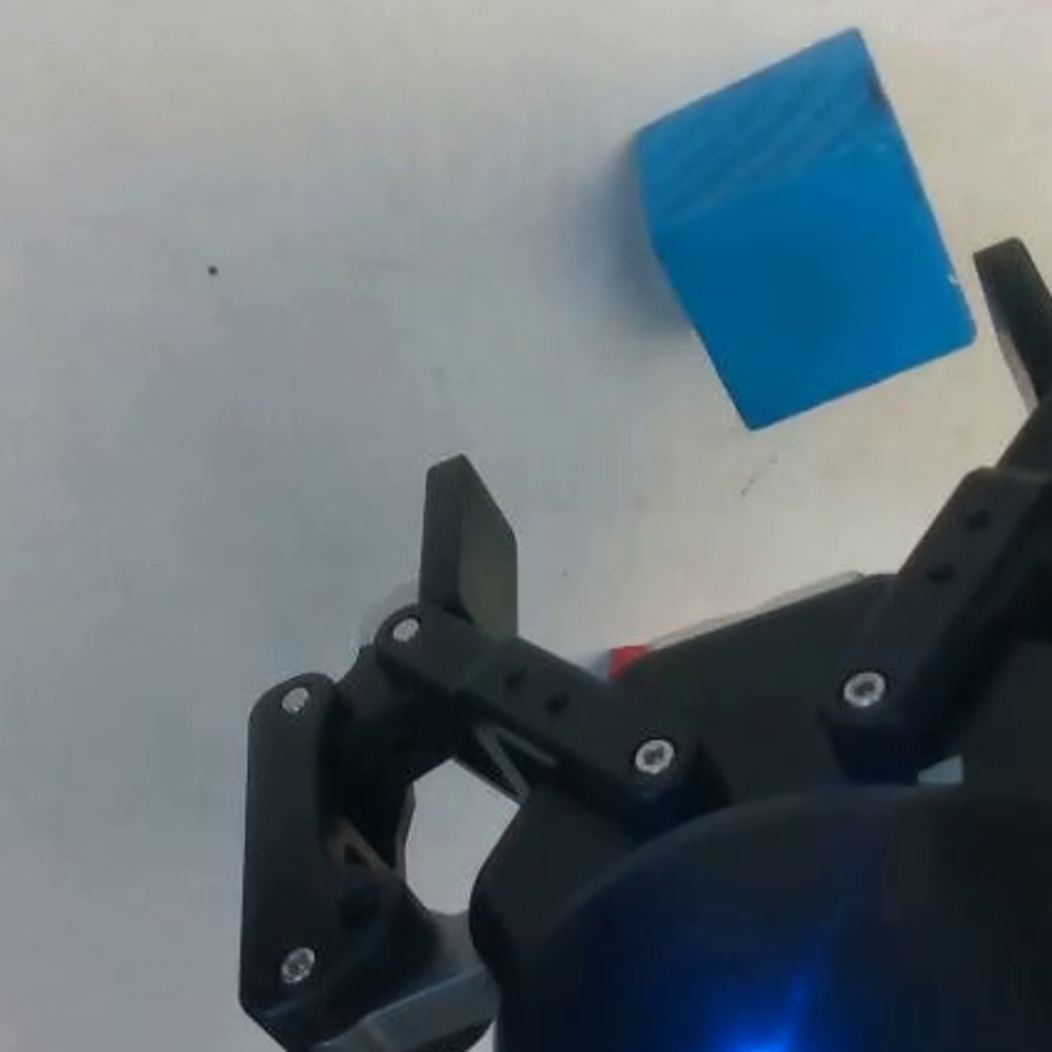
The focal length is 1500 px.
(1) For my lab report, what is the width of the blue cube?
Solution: 4.8 cm
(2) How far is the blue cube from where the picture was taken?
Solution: 27.7 cm
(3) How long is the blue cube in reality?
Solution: 6.7 cm
